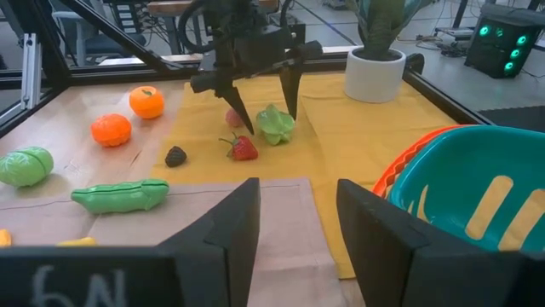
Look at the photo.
* **pixel column 372, row 176 depth (from camera):** 33 cm
* **range to pixel column 90, row 234:** 27 cm
* **pixel column 512, row 95 range from camera:** 237 cm
* **3D distance between pixel column 90, row 234 and pixel column 372, row 176:** 31 cm
* **pixel column 256, row 153 vs pixel column 361, row 118 nearer:** pixel column 256, row 153
* **pixel column 495, row 230 distance to camera:** 25 cm
* **pixel column 256, row 153 to pixel column 512, row 95 dist:** 295 cm
* **depth reading for pixel column 243, row 87:** 56 cm
